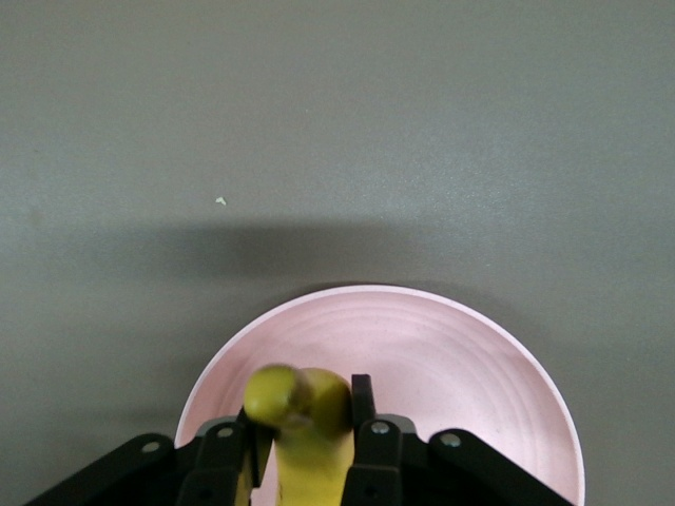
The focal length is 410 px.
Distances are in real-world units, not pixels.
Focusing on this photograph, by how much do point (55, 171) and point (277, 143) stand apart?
12.4 centimetres

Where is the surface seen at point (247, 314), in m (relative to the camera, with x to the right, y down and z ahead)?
(-0.050, 0.032, 0.220)

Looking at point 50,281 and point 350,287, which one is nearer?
point 350,287

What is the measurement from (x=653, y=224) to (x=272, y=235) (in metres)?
0.195

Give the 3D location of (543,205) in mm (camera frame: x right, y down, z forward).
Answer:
(104, -25, 207)

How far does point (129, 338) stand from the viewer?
8.82 inches

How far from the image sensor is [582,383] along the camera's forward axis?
0.212 m

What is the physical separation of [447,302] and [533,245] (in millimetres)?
57

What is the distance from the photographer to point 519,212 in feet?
0.683

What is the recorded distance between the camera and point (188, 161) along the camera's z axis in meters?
0.216

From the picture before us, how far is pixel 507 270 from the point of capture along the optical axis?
0.210 meters

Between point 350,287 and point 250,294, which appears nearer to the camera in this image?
point 350,287

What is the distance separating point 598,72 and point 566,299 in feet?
0.379

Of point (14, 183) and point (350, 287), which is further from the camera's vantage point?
point (14, 183)

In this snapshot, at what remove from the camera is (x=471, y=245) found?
211 mm

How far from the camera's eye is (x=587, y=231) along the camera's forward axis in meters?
0.207

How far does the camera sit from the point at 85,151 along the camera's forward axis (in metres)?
0.219

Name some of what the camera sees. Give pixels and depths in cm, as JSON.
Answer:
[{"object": "pink plate", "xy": [452, 368], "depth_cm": 20.7}, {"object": "banana", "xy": [306, 423], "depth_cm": 13.0}]
